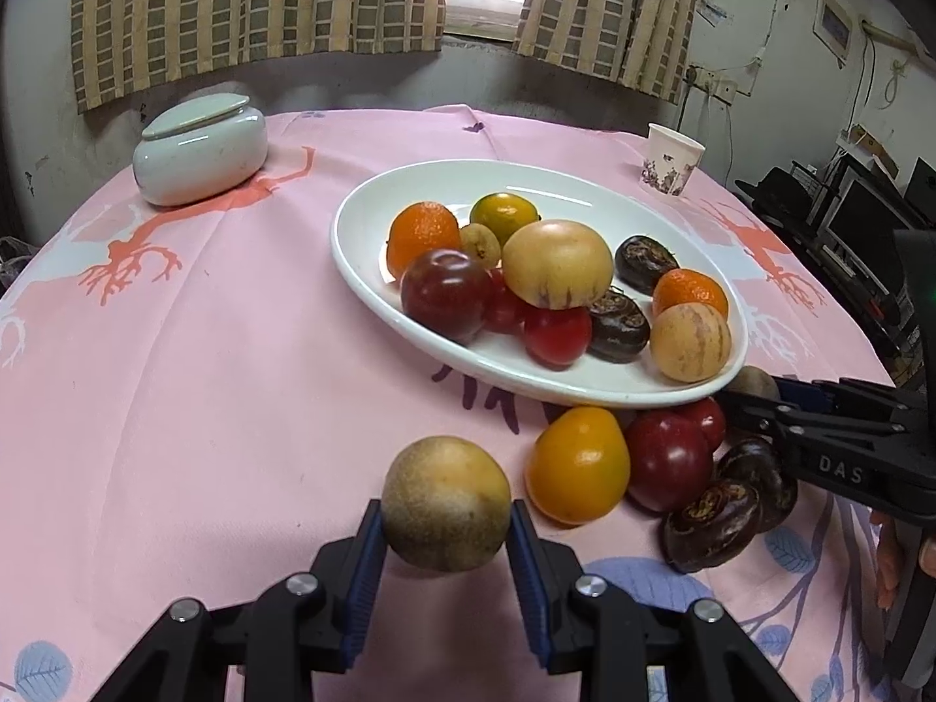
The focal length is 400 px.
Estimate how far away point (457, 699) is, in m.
0.103
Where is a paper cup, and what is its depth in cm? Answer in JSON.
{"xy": [671, 159], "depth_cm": 33.2}
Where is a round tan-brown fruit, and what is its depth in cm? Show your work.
Position in the image: (446, 494)
Endpoints: (442, 571), (450, 437)
Size in pixels = √((450 - 442)² + (571 - 437)²) = 134 px
Real size ≈ 3.8 cm
Depth = focal length · real size / size in pixels = 400 · 3.8 / 134 = 11.3 cm
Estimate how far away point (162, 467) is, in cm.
13.4
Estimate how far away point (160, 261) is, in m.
0.211
